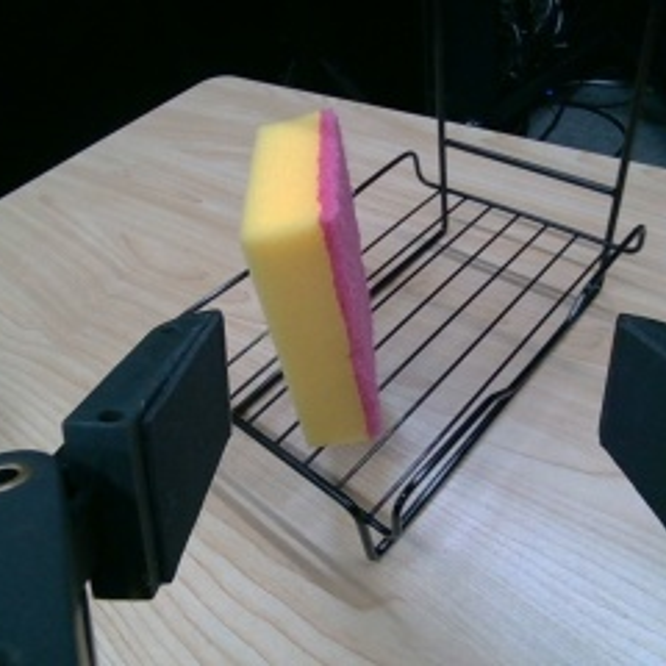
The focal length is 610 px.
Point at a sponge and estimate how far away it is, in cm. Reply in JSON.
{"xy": [309, 278], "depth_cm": 18.0}
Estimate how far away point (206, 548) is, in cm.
26.1
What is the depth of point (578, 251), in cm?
36.0
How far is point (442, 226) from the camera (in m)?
0.383
